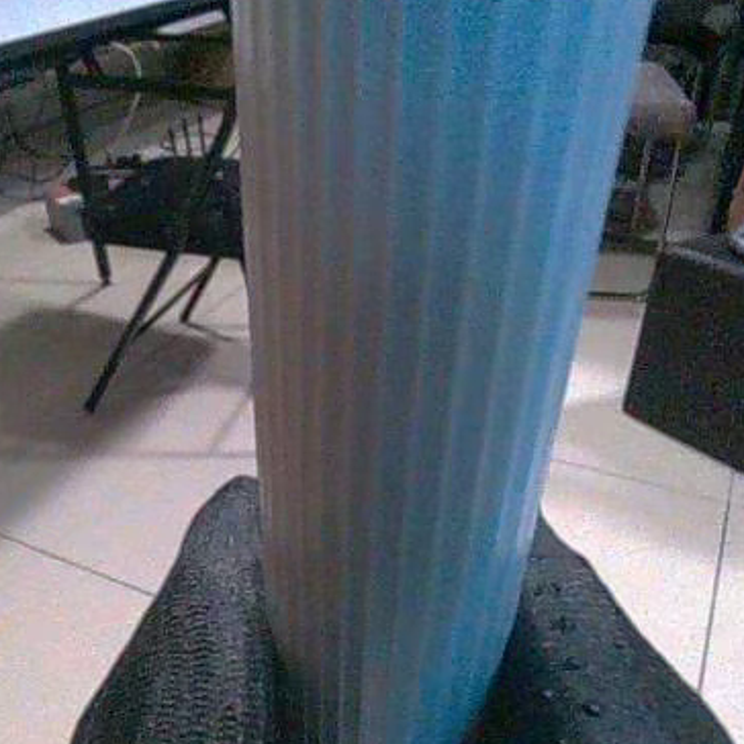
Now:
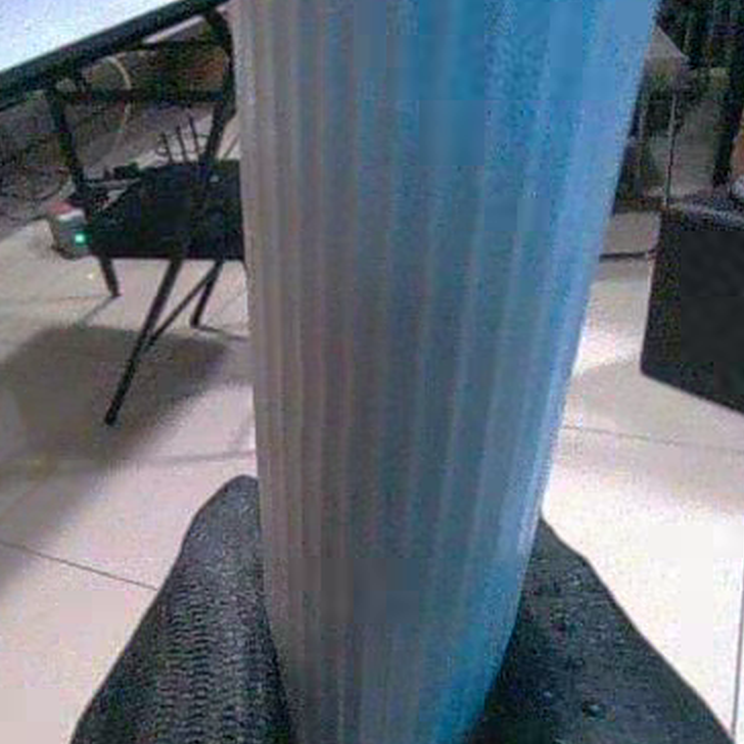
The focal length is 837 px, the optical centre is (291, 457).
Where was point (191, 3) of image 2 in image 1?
out of view
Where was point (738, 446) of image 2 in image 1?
[713, 493]
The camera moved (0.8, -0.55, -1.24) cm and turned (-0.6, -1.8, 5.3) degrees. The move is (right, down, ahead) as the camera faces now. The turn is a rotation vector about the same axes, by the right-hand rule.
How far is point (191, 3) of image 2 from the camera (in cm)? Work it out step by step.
Same point in image 1: out of view, so can't triangulate
Depth ~ 114.3 cm
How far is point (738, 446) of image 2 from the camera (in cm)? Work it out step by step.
Same point in image 1: (713, 493)
Lens distortion: small
Without the rotation = (713, 493) rotated by (0.6, 1.8, -5.3) degrees = (748, 444)
Shift in x = 748 - 738 = 10 px
Pixels from centre = 748 - 291 = 457 px
Depth = (focal length * move right - pixels from centre * move ahead) / shift = (837 * 0.8 - 457 * (-1.24)) / 10 = (669.6 - (-566.68)) / 10 = 1236.28 / 10 = 123.6 cm
